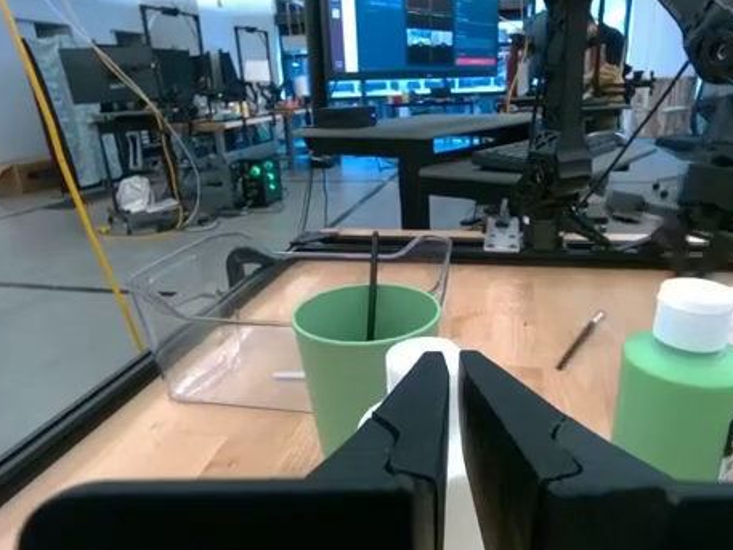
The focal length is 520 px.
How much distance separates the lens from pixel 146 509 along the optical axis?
36mm

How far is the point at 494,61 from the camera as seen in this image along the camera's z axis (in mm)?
1559

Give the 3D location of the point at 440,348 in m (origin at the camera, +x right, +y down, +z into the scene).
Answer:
(0.024, 0.024, 0.169)

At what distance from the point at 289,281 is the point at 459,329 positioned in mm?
267

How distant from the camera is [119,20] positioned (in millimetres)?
4823

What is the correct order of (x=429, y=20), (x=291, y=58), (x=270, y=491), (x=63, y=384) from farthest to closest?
1. (x=291, y=58)
2. (x=63, y=384)
3. (x=429, y=20)
4. (x=270, y=491)

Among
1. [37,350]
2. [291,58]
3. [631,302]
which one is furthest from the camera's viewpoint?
[291,58]

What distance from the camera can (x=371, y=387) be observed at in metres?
0.276

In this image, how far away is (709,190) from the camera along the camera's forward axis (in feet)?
1.382

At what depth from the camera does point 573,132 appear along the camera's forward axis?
65.2 cm

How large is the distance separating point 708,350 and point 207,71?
4652mm

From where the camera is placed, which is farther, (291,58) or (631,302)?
(291,58)

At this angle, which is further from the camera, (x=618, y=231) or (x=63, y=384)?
(x=63, y=384)

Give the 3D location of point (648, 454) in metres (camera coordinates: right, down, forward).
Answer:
(0.118, 0.075, 0.209)

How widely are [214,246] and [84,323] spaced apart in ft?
7.737

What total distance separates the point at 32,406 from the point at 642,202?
2.141m

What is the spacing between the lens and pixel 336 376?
0.909 ft

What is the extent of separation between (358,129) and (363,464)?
1298 mm

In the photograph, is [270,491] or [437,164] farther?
[437,164]

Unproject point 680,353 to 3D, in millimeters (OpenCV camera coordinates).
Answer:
(125, 31, 198)

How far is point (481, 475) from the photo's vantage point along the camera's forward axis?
0.278ft

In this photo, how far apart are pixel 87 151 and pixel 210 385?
4.920 m

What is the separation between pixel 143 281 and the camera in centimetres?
44.1
